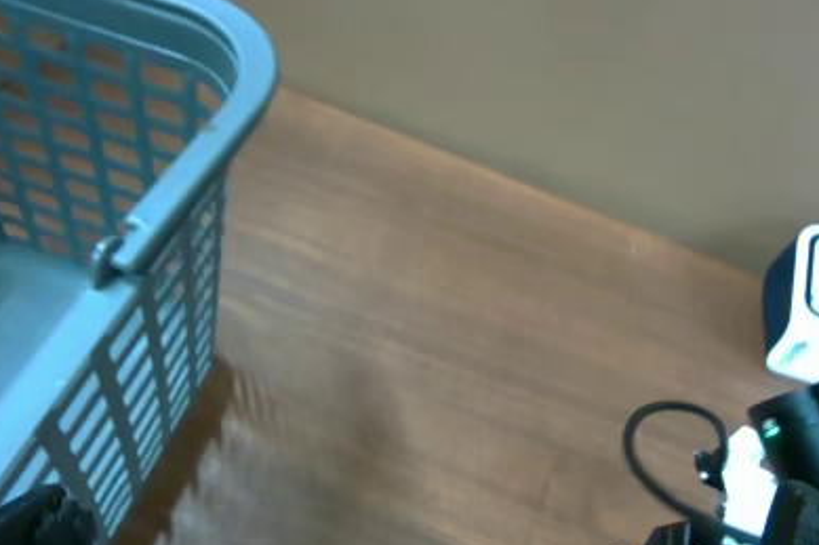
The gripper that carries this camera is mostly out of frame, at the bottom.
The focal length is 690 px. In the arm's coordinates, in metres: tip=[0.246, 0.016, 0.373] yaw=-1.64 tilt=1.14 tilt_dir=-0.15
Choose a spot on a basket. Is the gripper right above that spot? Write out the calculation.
Basket: at (9, 91)
Spot straight below the gripper: below the picture
Gap right in the picture ≈ -0.225 m
Gap up in the picture ≈ 0.317 m
Picture right, in the arm's axes = (cos(yaw), sin(yaw)) = (cos(-1.64), sin(-1.64)) = (-0.069, -0.998)
Picture up, in the arm's axes = (-sin(yaw), cos(yaw)) = (0.998, -0.069)
Move = gap right × picture right + gap up × picture up = -0.225 × (-0.069, -0.998) + 0.317 × (0.998, -0.069) = (0.332, 0.203) m
Goal = tip + move = (0.246, 0.016) + (0.332, 0.203) = (0.578, 0.219) m
Distance to move = √(0.332² + 0.203²) = 0.389 m
Lined up (within 0.02 m)? 0.389 ≥ 0.02, so no
